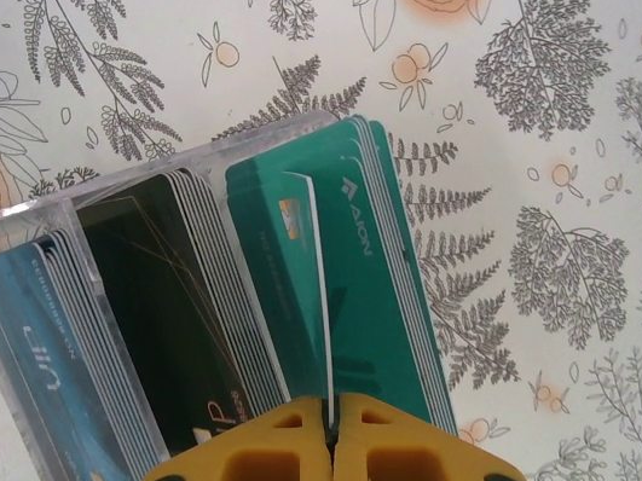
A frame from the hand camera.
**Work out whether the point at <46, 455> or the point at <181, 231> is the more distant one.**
The point at <46, 455>.

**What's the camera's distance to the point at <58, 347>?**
12.6 cm.

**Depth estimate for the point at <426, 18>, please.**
18.4 cm.

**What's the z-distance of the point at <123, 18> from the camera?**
16.2 cm.

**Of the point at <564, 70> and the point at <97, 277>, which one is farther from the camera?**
The point at <564, 70>.

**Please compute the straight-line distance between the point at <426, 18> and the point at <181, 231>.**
13.3 cm.

